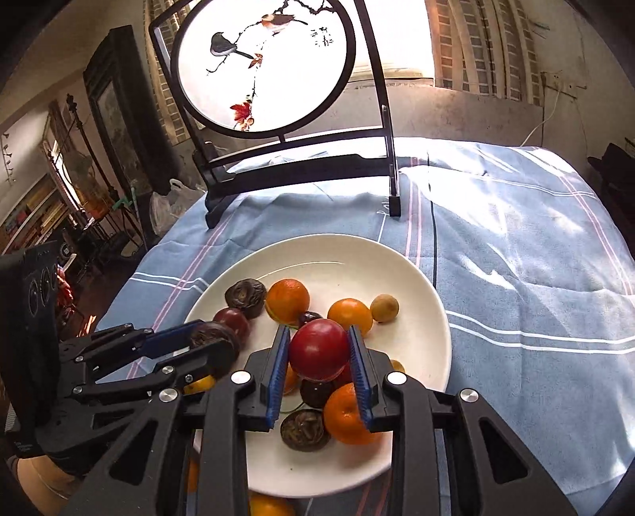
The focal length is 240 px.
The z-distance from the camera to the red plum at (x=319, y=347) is 10.9 centimetres.
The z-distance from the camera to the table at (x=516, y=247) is 23.3 centimetres.
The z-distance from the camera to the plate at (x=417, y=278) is 20.4 centimetres.
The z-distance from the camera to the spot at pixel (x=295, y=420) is 15.3 centimetres.
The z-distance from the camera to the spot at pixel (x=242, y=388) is 7.3 centimetres.
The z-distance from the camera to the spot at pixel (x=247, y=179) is 43.0 centimetres.
